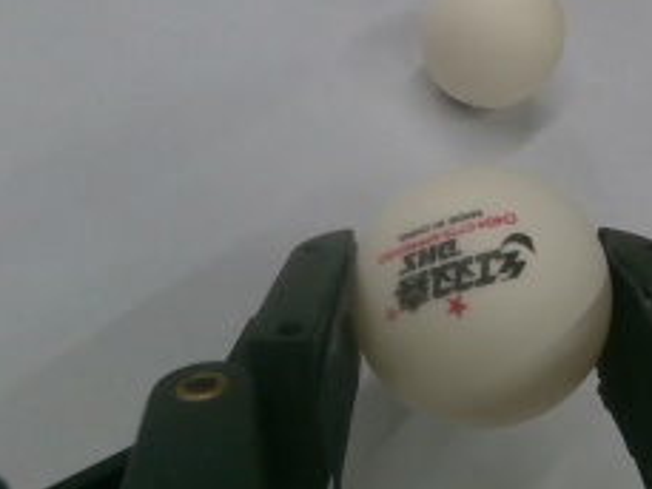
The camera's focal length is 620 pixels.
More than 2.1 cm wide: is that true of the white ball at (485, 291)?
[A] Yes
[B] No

A

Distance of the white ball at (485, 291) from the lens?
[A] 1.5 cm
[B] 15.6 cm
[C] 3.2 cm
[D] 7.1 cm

D

